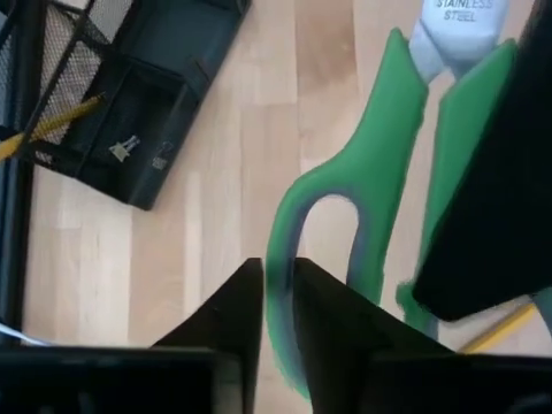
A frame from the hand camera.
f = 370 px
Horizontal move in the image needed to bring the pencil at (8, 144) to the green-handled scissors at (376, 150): right.
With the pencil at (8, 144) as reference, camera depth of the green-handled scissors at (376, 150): closer.
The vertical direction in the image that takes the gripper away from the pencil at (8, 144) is down.
